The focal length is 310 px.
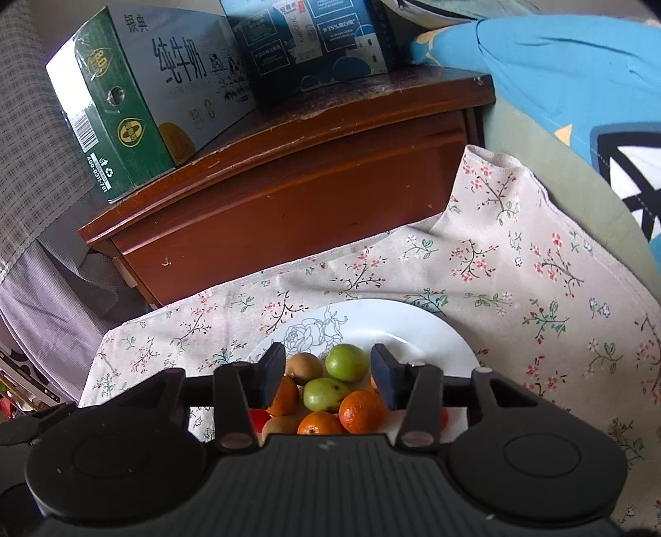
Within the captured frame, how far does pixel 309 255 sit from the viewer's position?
0.357 meters

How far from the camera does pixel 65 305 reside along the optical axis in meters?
0.432

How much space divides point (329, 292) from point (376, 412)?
0.474 feet

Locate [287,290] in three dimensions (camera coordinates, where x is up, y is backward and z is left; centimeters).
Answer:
(-1.3, -32.6, 4.1)

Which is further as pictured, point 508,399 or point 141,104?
point 141,104

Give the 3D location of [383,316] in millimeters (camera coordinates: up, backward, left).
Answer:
(-33, -261, -49)

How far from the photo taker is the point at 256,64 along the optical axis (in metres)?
0.422

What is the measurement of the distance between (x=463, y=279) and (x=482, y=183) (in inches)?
3.64

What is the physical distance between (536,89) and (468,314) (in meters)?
0.192

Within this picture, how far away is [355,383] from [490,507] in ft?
0.635

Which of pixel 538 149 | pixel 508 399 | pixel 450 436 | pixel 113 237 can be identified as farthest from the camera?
pixel 113 237

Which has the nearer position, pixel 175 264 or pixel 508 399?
pixel 508 399

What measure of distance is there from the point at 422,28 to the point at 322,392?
0.519m

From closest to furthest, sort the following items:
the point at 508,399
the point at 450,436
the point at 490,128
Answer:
1. the point at 508,399
2. the point at 450,436
3. the point at 490,128

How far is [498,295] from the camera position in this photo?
0.243 meters

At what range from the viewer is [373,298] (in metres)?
0.288

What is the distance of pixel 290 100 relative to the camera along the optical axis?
39.7 centimetres

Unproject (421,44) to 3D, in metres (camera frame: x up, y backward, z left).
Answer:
(0.330, -0.328, -0.135)

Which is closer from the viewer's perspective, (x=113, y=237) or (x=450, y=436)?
(x=450, y=436)

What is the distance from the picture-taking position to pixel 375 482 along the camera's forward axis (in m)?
0.045

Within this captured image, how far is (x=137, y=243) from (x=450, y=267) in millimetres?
356

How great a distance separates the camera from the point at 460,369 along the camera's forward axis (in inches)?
7.91

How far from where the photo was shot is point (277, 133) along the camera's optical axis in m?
0.246
